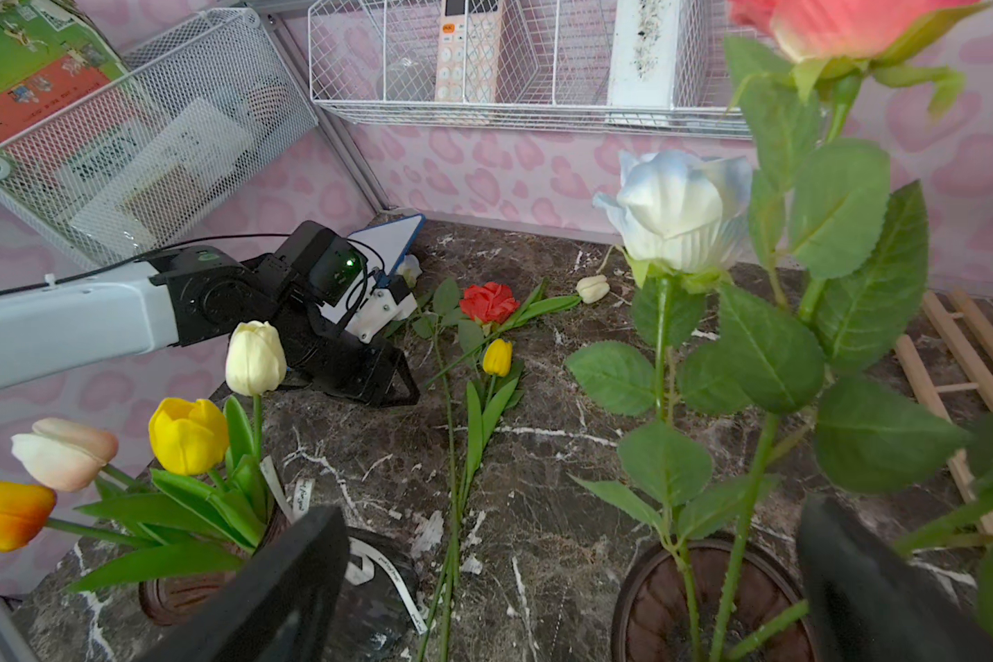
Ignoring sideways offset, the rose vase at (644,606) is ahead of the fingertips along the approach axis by 78 mm.
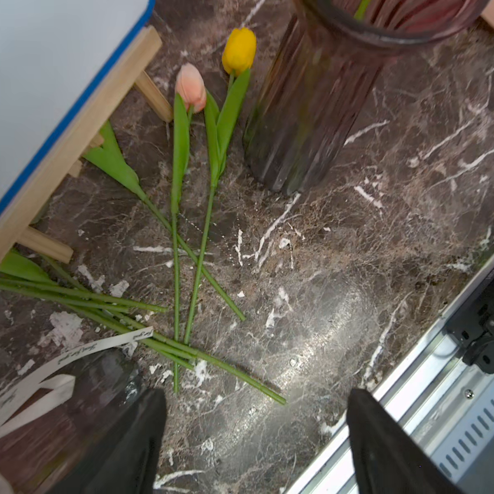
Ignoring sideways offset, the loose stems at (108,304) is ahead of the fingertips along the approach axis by 172 mm.
